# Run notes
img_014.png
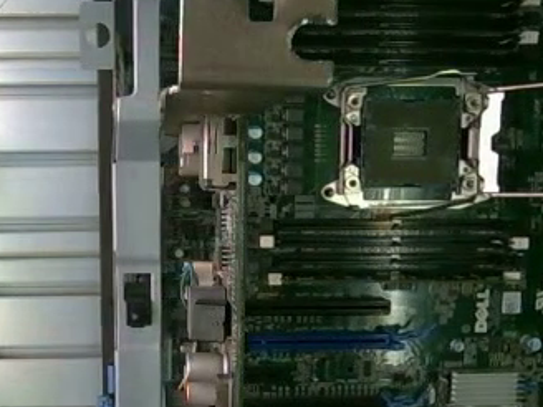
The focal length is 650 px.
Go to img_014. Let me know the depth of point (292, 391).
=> roughly 39.2 cm
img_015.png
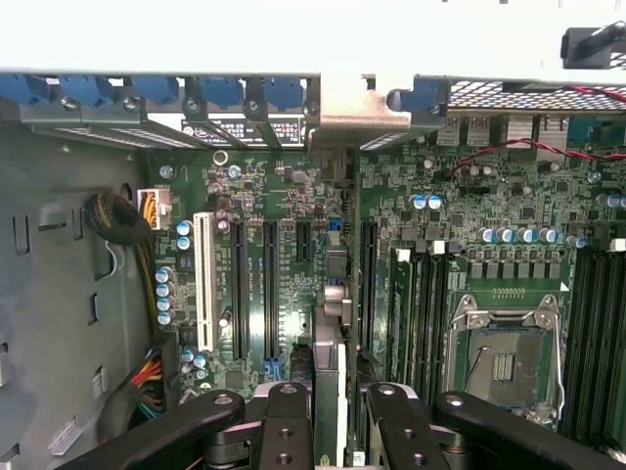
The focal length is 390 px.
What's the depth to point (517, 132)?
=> roughly 21.1 cm
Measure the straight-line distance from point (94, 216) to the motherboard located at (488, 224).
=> roughly 22.5 cm
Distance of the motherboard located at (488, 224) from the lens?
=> roughly 24.6 cm
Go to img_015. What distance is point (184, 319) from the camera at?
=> roughly 24.8 cm
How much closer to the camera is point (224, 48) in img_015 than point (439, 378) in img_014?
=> 32.1 cm
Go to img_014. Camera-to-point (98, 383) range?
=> roughly 38.8 cm
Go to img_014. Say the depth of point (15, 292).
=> roughly 37.9 cm
